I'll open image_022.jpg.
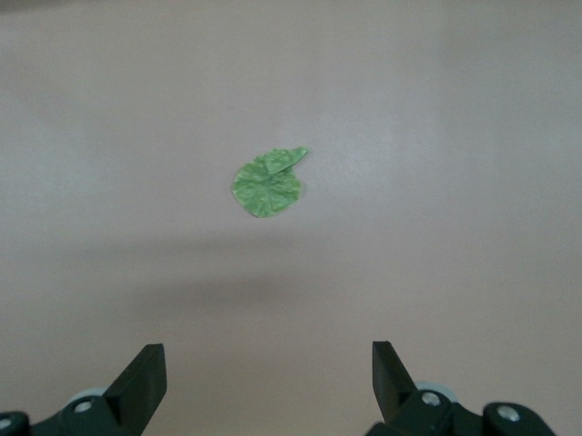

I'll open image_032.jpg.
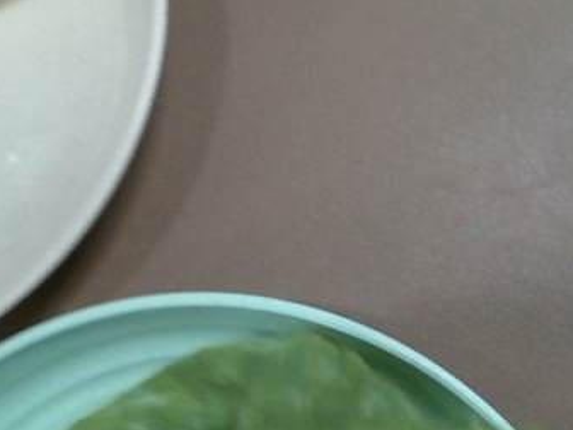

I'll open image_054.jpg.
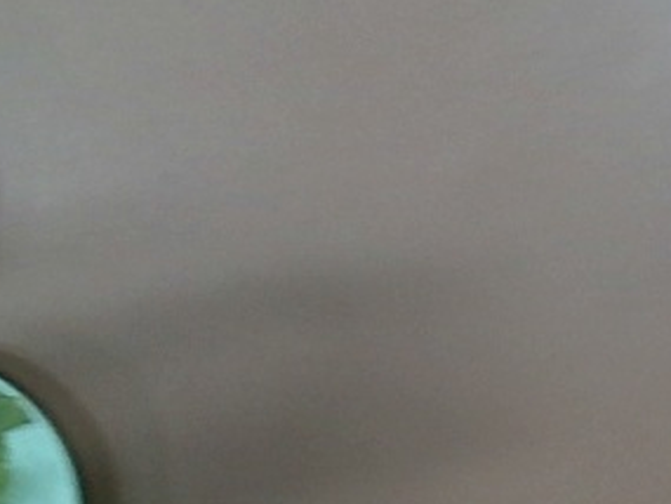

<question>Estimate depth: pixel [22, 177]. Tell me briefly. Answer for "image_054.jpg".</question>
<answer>59.2 cm from the camera.</answer>
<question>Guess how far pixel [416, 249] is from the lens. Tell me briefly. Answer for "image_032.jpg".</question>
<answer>Close to 17.9 cm.</answer>
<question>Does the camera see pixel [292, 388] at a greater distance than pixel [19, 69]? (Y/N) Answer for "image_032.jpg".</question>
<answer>N</answer>
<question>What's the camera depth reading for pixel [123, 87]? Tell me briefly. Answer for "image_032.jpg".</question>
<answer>Around 18.4 cm.</answer>
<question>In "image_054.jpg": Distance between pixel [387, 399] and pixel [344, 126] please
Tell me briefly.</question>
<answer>I'd say 16.9 cm.</answer>
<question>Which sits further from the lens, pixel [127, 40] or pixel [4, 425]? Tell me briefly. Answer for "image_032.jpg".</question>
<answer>Pixel [127, 40] is the farther one.</answer>
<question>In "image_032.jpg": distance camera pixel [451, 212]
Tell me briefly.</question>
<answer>Close to 18.1 cm.</answer>
